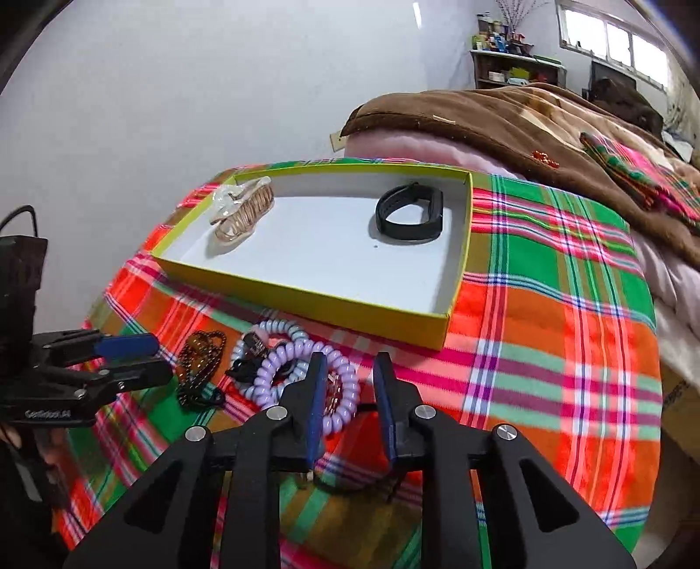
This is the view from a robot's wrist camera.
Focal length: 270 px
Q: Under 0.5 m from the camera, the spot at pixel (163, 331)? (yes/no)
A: Yes.
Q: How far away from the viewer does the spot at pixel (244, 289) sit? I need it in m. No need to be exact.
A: Roughly 0.18 m.
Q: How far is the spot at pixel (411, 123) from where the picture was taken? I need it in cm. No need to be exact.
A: Roughly 37 cm.
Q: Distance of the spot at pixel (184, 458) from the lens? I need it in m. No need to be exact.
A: Roughly 0.05 m.
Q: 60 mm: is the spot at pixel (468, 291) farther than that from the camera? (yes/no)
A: Yes.
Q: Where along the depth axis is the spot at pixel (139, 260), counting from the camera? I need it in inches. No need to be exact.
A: Roughly 11 in.
